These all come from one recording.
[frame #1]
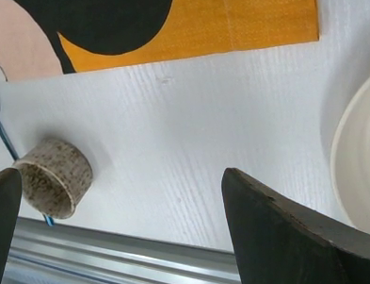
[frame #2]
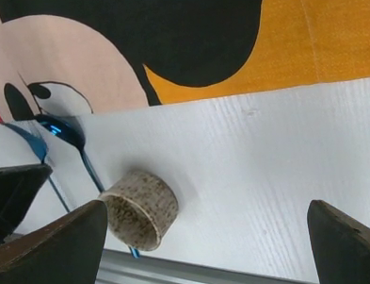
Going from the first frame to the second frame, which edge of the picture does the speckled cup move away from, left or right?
left

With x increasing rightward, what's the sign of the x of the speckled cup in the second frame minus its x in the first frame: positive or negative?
positive

